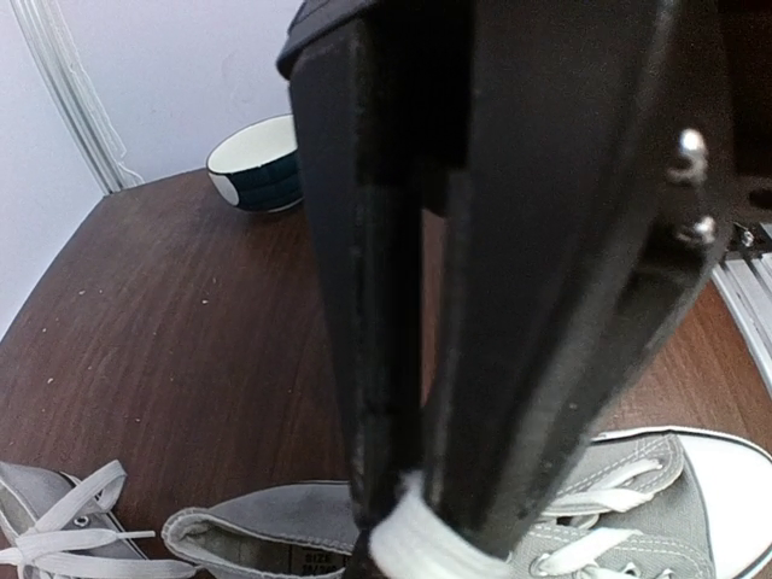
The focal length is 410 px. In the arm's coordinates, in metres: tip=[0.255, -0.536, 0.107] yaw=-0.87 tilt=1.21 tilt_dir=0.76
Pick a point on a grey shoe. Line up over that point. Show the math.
Grey shoe: pixel (658, 503)
Where the gripper would land: (401, 511)
Gap right in the picture ≈ 0.092 m
Gap up in the picture ≈ 0.002 m
Picture right, in the arm's axes = (cos(yaw), sin(yaw)) = (cos(-0.87), sin(-0.87)) = (0.645, -0.764)
Picture up, in the arm's axes = (-sin(yaw), cos(yaw)) = (0.764, 0.645)
Move = gap right × picture right + gap up × picture up = 0.092 × (0.645, -0.764) + 0.002 × (0.764, 0.645) = (0.061, -0.069) m
New position = tip + move = (0.255, -0.536) + (0.061, -0.069) = (0.316, -0.605) m
Length of the move = √(0.061² + (-0.069)²) = 0.092 m
Already lined up (within 0.02 m)? 0.092 ≥ 0.02, so no
